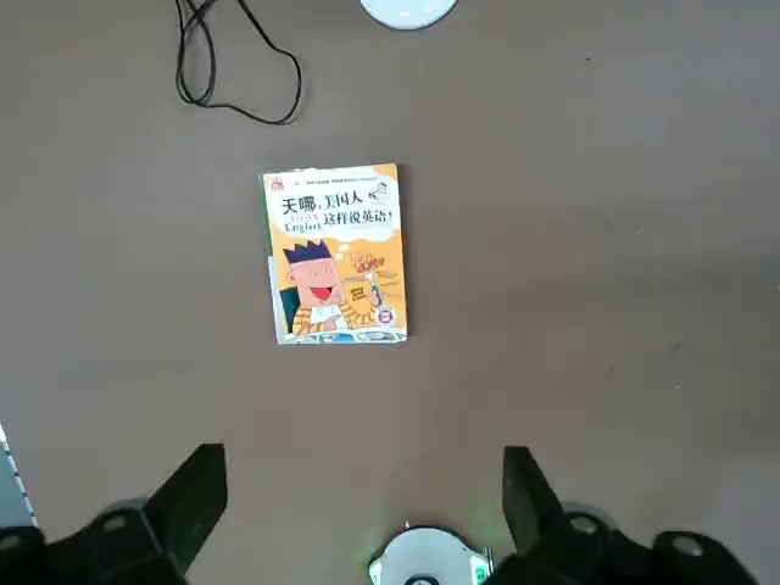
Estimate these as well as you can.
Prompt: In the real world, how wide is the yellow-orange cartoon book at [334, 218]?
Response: About 18.0cm

